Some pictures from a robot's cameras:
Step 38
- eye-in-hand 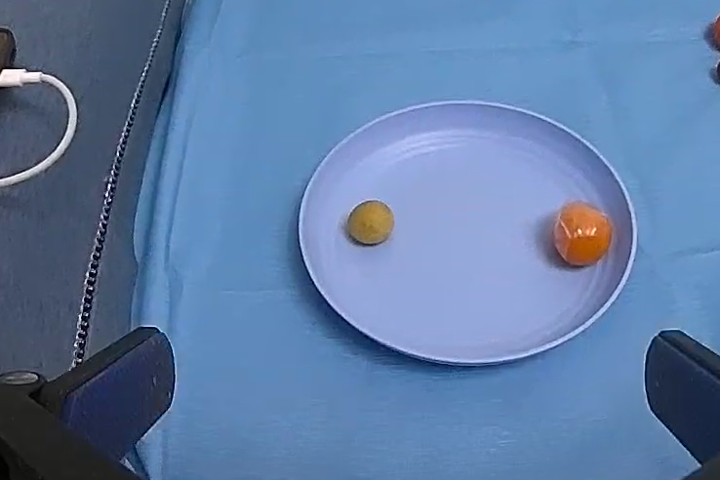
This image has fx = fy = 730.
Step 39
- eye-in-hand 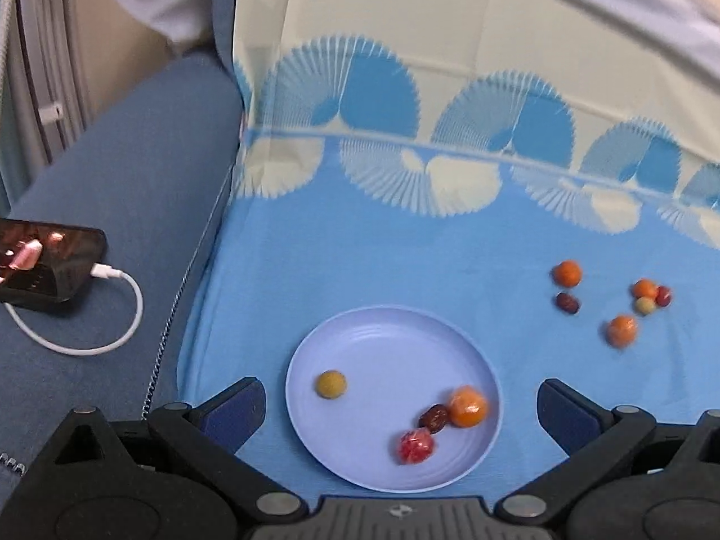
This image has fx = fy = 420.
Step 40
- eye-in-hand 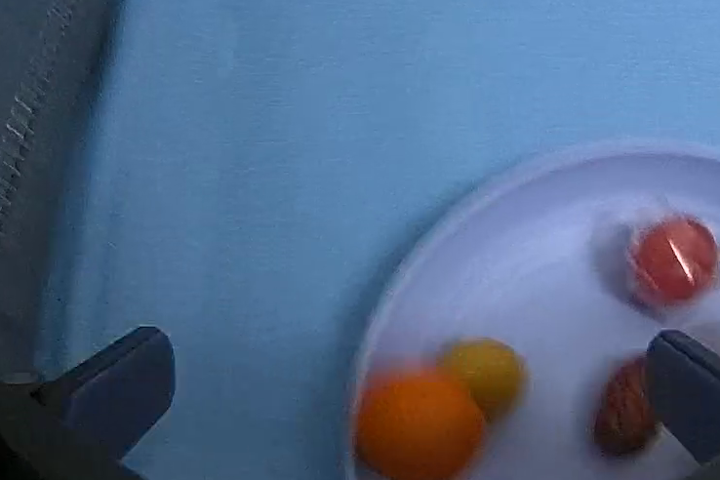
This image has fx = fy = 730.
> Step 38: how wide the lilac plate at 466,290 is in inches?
7.9 in
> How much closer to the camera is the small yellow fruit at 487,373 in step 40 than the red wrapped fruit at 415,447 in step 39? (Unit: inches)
4.8 in
